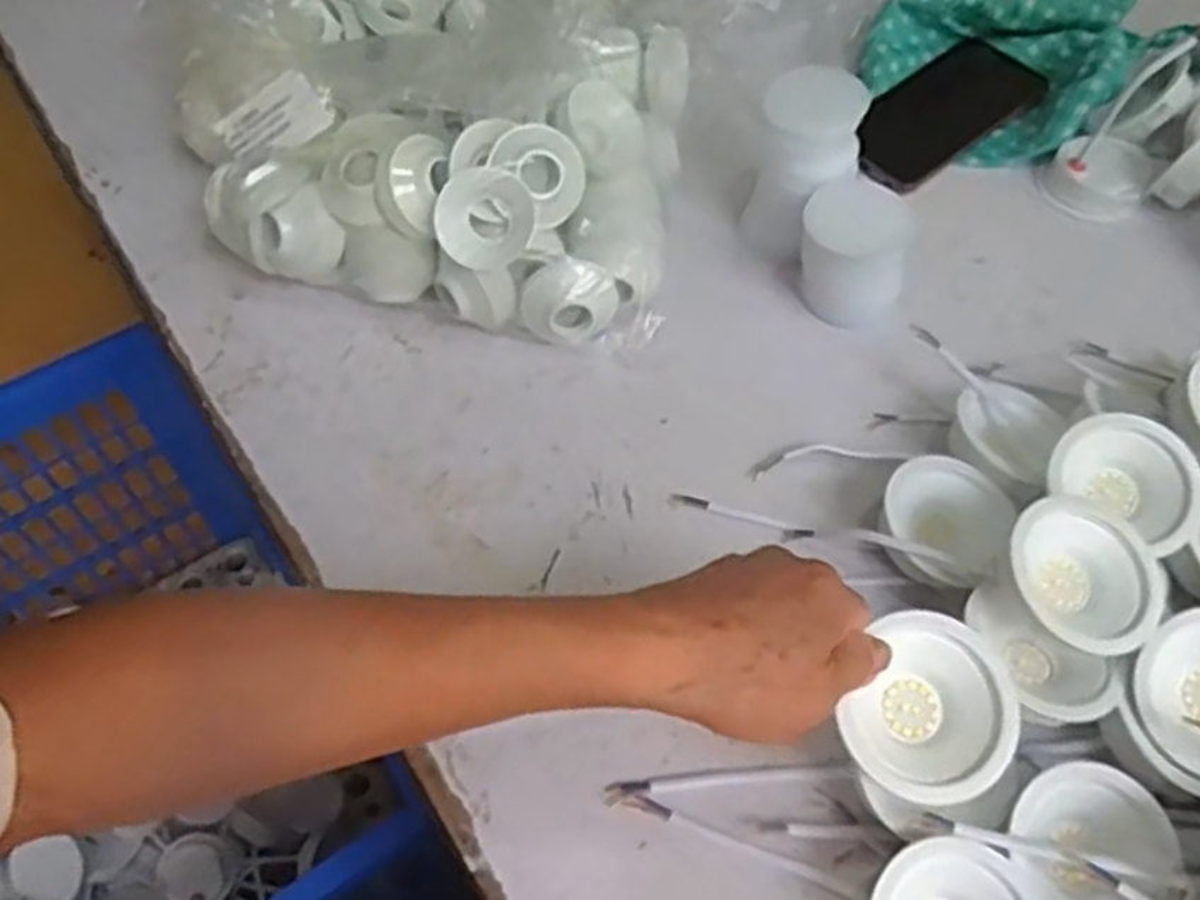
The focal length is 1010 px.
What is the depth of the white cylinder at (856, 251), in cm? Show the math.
Edge pixels: (857, 175), (857, 326)
Actual size: about 9.2 cm
Size in pixels = 326 - 175 = 151 px
Distance = focal length * actual size / size in pixels = 1010 * 9.2 / 151 = 61.5 cm
